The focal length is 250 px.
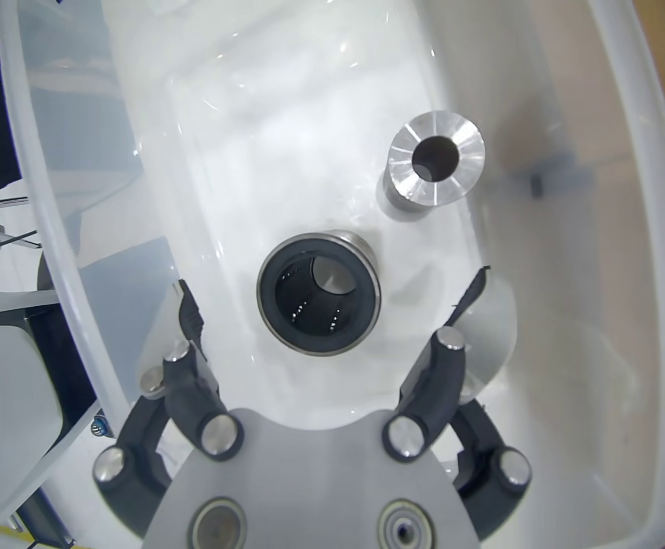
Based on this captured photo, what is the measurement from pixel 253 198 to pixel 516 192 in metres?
0.150

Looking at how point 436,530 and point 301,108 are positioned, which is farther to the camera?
point 301,108

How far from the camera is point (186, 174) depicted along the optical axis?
0.584ft

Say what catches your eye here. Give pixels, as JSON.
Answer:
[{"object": "bearing", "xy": [319, 294]}]

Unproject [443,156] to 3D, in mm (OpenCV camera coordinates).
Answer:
(50, -45, 100)

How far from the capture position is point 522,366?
135 mm

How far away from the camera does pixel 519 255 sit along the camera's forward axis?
0.376ft

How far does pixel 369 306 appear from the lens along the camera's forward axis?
98 millimetres

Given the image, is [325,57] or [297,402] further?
[297,402]

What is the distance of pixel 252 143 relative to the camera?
165 mm

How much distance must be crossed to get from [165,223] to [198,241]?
31mm

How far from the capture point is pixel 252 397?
0.195 metres

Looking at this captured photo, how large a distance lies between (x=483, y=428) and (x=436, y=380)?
0.022 metres

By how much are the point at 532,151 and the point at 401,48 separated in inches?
4.06

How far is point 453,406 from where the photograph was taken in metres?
0.067

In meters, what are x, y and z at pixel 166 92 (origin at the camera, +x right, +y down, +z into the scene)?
(-0.114, -0.125, 0.171)

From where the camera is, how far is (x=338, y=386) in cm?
17.9

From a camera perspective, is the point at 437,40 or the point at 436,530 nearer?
the point at 436,530
